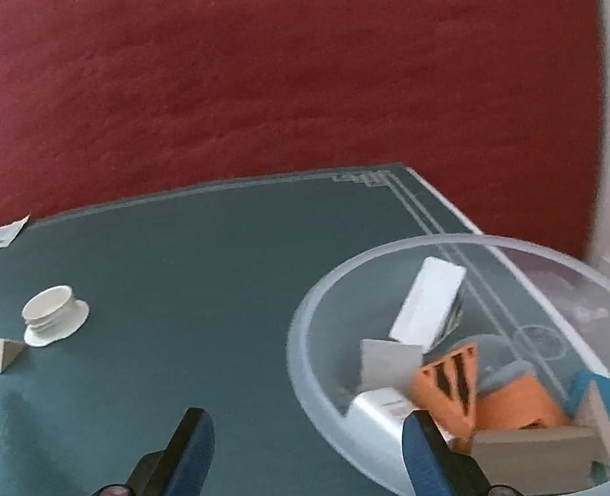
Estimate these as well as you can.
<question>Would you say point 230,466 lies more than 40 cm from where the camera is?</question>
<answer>No.</answer>
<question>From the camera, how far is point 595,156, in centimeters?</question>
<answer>70 cm.</answer>
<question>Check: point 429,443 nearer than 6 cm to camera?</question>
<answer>No.</answer>
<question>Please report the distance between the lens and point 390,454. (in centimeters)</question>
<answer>14 cm.</answer>
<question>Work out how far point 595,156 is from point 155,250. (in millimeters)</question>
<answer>874 mm.</answer>
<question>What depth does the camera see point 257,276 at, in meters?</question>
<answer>0.34 m.</answer>
